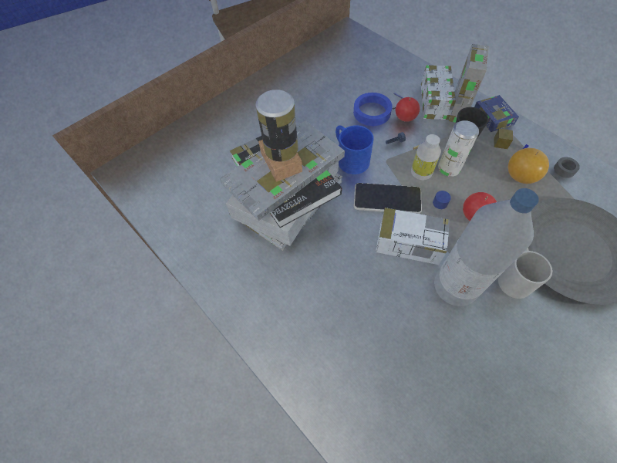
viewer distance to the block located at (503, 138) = 92.3 cm
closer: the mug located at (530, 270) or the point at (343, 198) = the mug located at (530, 270)
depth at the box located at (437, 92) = 96.6 cm
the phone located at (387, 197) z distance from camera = 87.8 cm
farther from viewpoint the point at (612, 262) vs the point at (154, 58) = the point at (154, 58)
